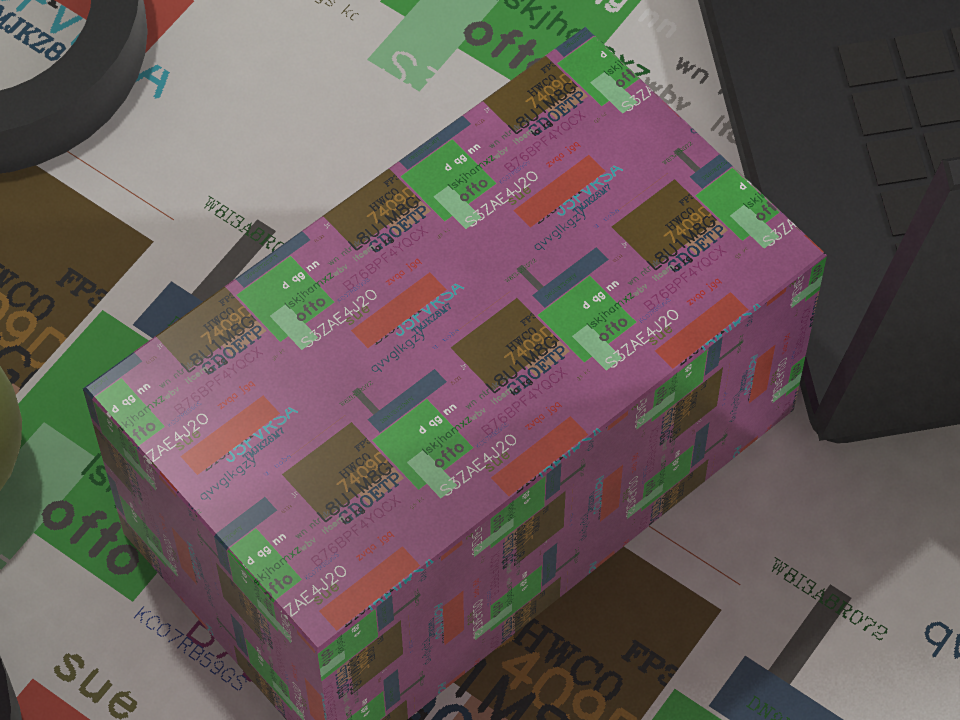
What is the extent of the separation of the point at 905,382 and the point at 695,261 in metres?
0.08

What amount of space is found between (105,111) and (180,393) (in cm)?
18.0

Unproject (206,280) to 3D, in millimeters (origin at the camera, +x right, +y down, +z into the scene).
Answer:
(-87, -25, 878)

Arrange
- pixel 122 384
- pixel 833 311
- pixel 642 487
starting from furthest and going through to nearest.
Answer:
pixel 833 311 > pixel 642 487 > pixel 122 384

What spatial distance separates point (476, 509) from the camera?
0.73 m

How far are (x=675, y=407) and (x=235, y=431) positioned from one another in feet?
0.41

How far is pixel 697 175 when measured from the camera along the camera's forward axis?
0.78 m

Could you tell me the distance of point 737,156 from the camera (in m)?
0.90

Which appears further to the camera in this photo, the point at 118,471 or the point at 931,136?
the point at 931,136

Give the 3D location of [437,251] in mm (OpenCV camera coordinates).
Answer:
(-12, -30, 771)

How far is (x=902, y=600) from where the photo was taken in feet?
2.71

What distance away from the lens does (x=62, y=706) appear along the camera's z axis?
2.661 feet

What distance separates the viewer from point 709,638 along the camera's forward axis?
82.0 cm

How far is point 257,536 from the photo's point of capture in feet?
2.40

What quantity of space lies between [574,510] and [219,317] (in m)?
0.11

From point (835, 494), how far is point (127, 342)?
225mm

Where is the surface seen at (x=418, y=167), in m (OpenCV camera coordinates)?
(-0.017, -0.055, 0.784)

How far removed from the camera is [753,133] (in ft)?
2.92

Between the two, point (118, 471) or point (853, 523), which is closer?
point (118, 471)

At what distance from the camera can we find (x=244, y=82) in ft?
3.00

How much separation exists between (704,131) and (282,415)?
0.22 meters

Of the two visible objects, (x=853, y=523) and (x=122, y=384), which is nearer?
(x=122, y=384)

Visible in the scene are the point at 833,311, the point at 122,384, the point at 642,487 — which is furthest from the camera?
the point at 833,311
